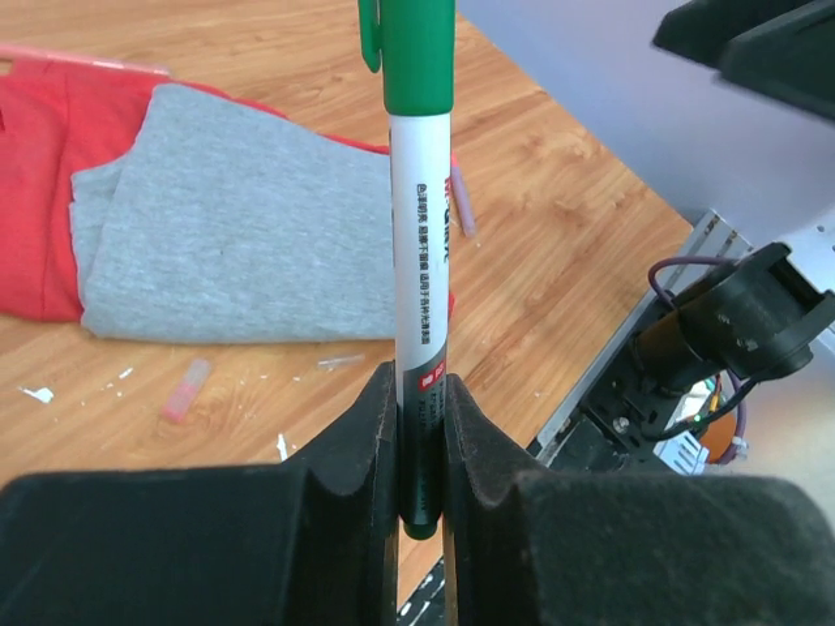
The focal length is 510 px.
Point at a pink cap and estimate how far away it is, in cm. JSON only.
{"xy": [187, 389], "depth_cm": 30.2}
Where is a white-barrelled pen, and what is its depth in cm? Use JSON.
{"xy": [420, 235], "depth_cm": 8.5}
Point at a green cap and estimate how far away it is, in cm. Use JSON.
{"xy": [407, 52], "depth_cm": 7.1}
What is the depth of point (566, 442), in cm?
39.7
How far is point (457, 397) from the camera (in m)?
0.12
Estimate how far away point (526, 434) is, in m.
0.39
